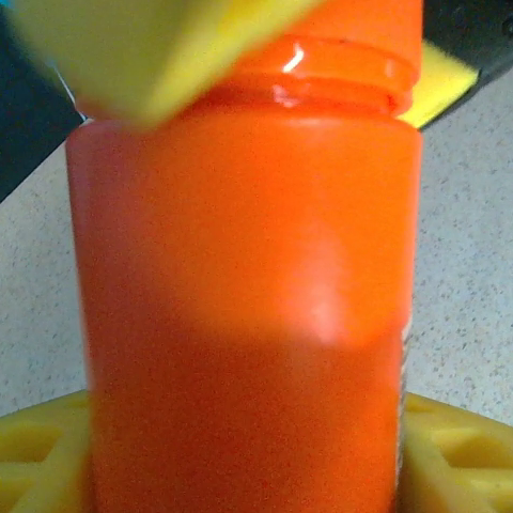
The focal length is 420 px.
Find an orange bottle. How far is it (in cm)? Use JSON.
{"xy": [245, 232], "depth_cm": 4.7}
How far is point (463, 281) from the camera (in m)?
0.31
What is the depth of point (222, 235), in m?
0.05
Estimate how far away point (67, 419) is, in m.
0.07
